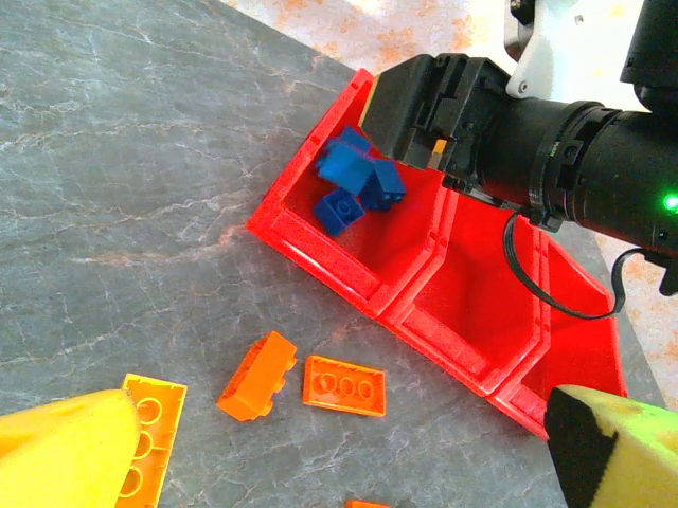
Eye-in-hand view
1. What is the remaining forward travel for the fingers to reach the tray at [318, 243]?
In the gripper's forward direction, the gap from the tips to the tray at [318, 243] measures 203 millimeters.
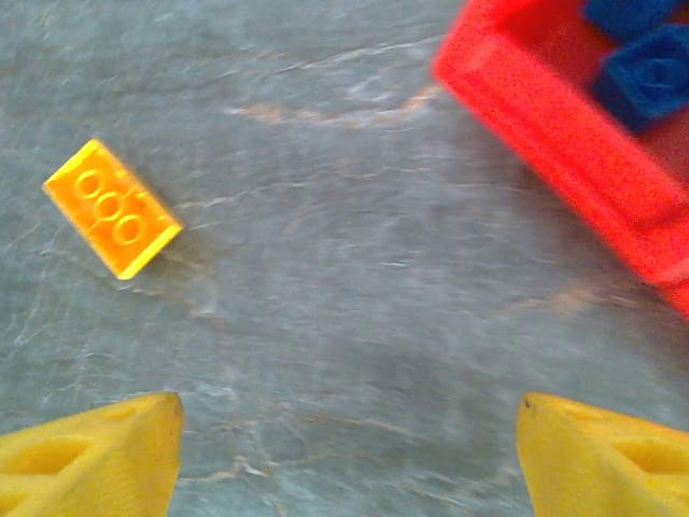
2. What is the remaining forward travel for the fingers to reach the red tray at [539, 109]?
In the gripper's forward direction, the gap from the tips to the red tray at [539, 109] measures 90 millimeters.
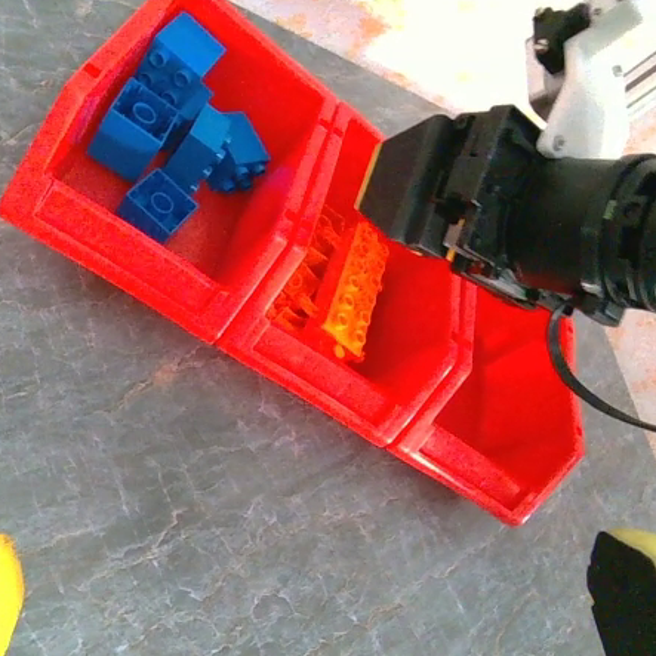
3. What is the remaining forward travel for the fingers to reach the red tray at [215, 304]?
In the gripper's forward direction, the gap from the tips to the red tray at [215, 304] measures 203 millimeters.
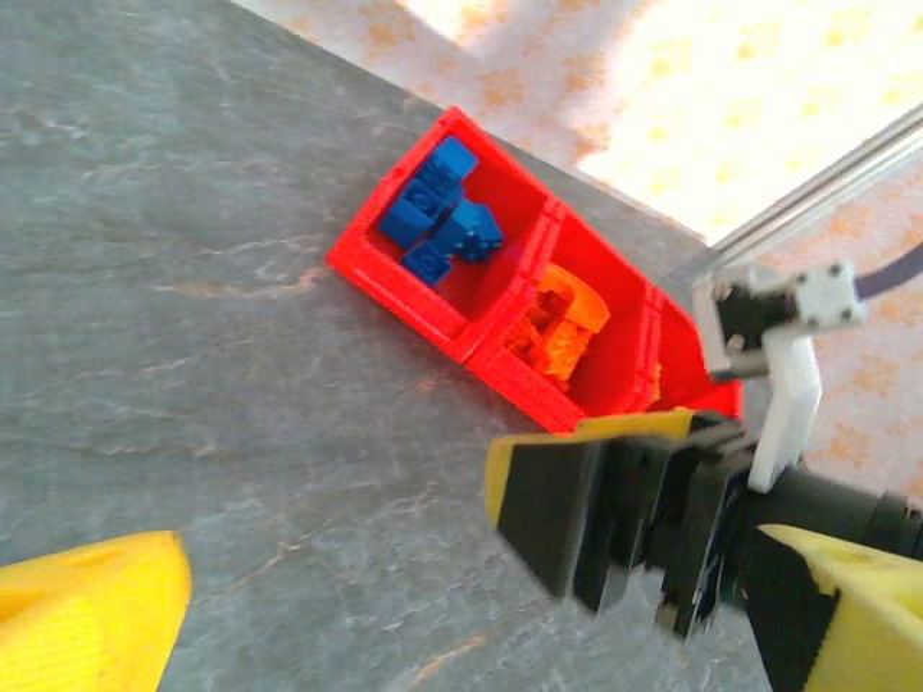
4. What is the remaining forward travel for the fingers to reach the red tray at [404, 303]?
In the gripper's forward direction, the gap from the tips to the red tray at [404, 303] measures 296 millimeters.
